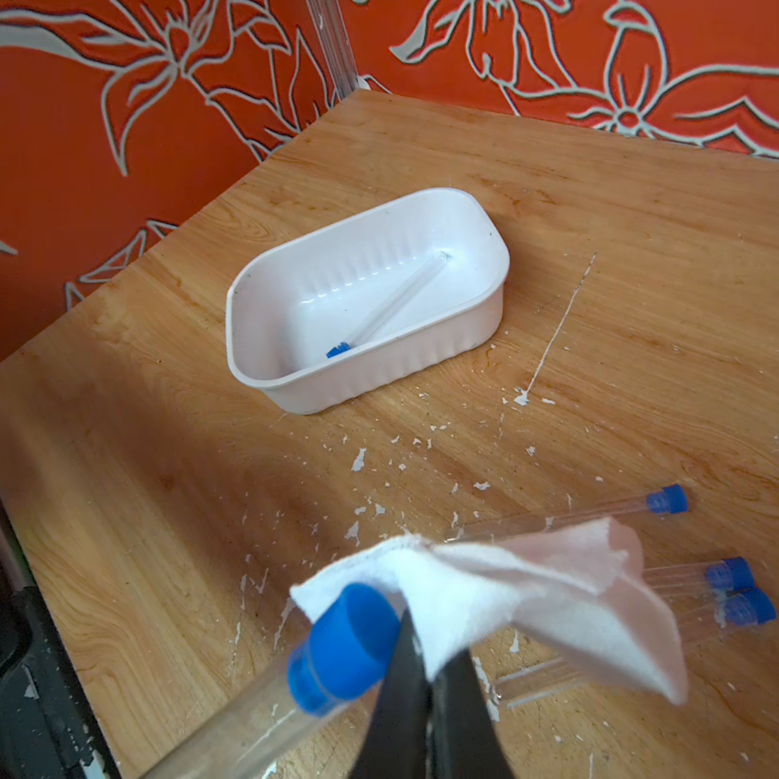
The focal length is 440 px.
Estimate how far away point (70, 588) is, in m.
0.346
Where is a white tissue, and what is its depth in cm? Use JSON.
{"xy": [563, 609], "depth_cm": 9.2}
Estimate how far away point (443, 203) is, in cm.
43.5
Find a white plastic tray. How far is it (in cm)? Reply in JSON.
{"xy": [308, 287], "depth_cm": 46.5}
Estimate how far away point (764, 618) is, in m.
0.238
